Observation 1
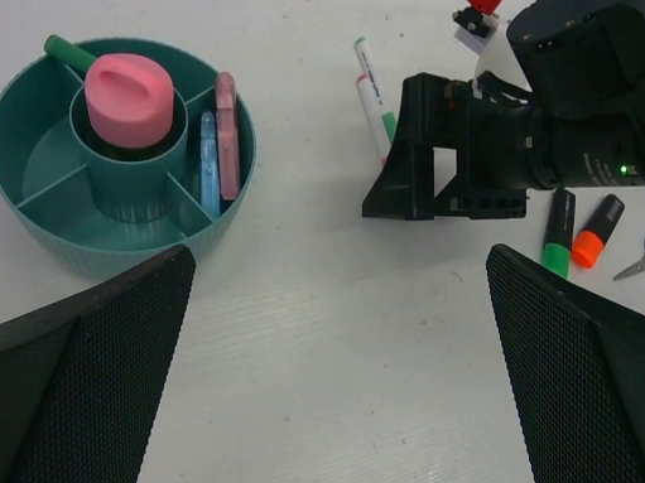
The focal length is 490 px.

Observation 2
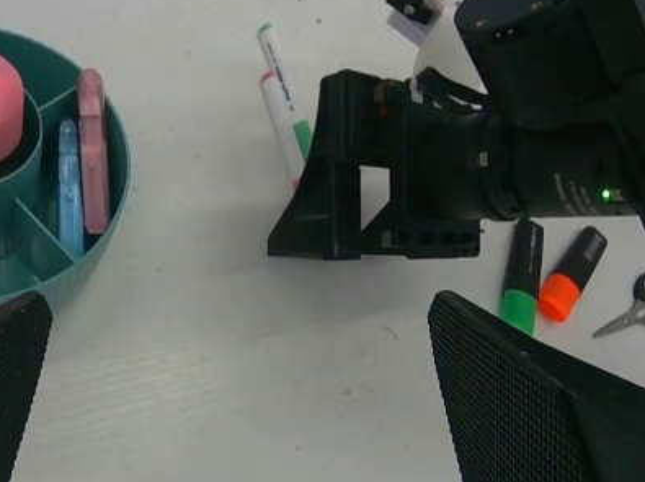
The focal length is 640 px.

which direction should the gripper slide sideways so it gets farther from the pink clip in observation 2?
Right
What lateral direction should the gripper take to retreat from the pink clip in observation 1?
Right
